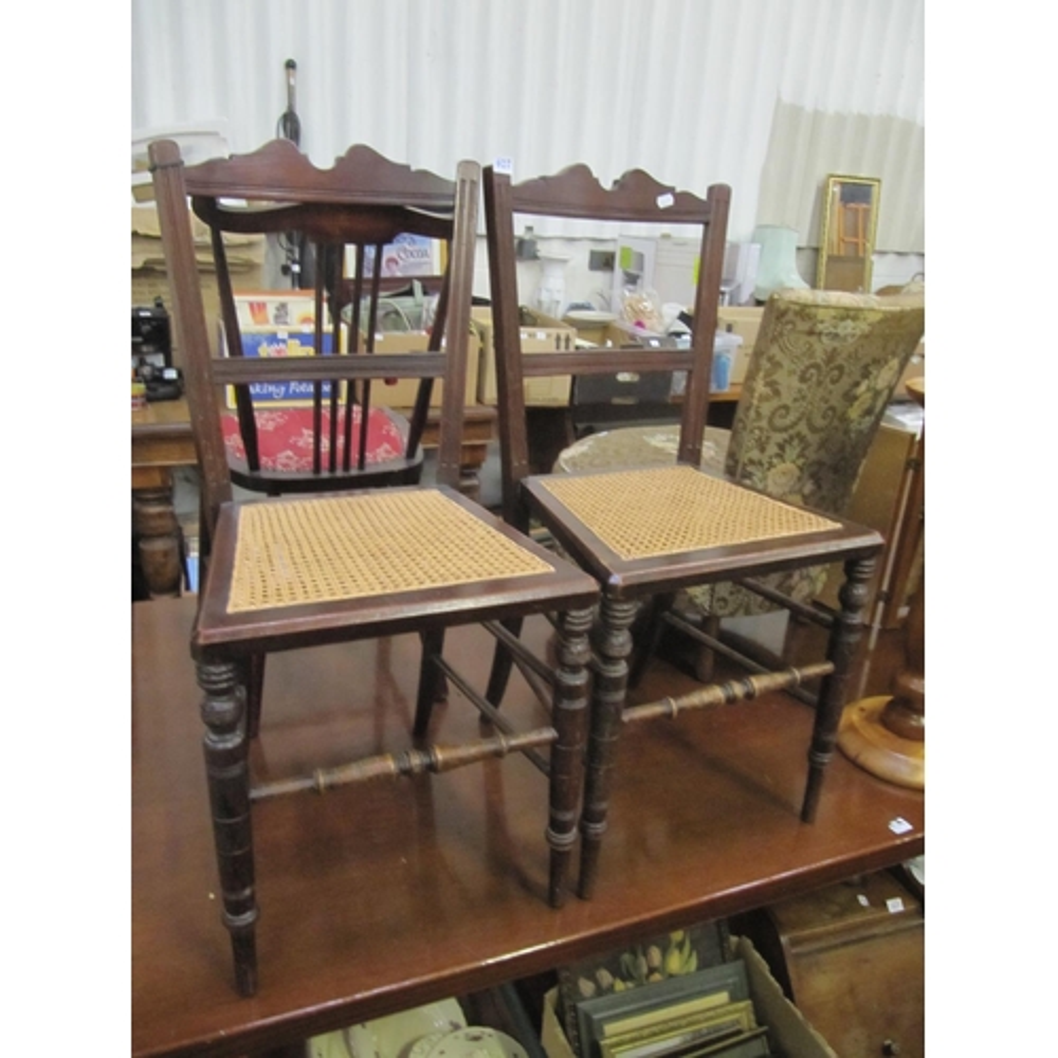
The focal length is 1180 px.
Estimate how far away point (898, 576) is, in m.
2.237
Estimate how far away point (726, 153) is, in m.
3.331
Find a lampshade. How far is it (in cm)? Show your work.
Location: (777, 261)
Opposite edges: (775, 225), (777, 288)
Apparent size = √((777 − 775)² + (288 − 225)²) = 63 px
True size ≈ 17.9 cm
Depth = focal length × true size ÷ apparent size = 1180 × 17.9 ÷ 63 = 335.3 cm
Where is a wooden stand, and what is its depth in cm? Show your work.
Location: (898, 714)
Opposite edges: (889, 781), (923, 379)
Apparent size = √((923 − 889)² + (781 − 379)²) = 403 px
True size ≈ 62.6 cm
Depth = focal length × true size ÷ apparent size = 1180 × 62.6 ÷ 403 = 183.3 cm
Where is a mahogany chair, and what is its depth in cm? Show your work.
Location: (360, 527)
Opposite edges: (290, 147), (551, 902)
Apparent size = √((551 − 290)² + (902 − 147)²) = 799 px
True size ≈ 97.4 cm
Depth = focal length × true size ÷ apparent size = 1180 × 97.4 ÷ 799 = 143.8 cm
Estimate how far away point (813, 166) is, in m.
3.472
